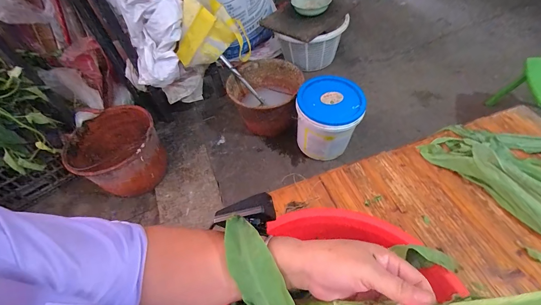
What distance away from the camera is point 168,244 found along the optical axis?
1.004 feet

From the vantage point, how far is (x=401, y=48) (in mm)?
1569

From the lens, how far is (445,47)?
1476mm

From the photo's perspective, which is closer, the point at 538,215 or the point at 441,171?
the point at 538,215

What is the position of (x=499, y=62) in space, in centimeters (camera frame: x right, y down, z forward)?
(109.1, -42.8, 129.5)

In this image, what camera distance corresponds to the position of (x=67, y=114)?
3.379ft

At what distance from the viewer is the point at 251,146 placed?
1267 millimetres

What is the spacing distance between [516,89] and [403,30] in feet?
2.458

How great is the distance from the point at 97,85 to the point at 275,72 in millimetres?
779

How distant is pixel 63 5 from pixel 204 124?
0.761 m

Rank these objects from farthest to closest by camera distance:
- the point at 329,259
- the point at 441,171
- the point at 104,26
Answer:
1. the point at 104,26
2. the point at 441,171
3. the point at 329,259

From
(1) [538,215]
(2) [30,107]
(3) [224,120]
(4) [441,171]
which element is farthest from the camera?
(3) [224,120]

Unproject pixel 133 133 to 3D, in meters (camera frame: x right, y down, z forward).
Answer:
(-0.582, -0.081, 1.156)

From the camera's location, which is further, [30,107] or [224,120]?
[224,120]

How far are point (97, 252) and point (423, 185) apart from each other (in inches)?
19.42

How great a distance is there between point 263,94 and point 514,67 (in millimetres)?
1152

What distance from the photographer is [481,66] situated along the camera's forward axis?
1.322 meters

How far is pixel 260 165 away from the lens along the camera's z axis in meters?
1.223

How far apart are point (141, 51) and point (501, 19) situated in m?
1.892

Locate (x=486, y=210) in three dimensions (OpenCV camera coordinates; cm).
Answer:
(35.3, 9.4, 44.4)

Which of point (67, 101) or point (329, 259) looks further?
point (67, 101)

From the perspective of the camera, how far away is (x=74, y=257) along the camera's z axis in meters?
0.237

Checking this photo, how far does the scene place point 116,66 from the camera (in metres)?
1.156
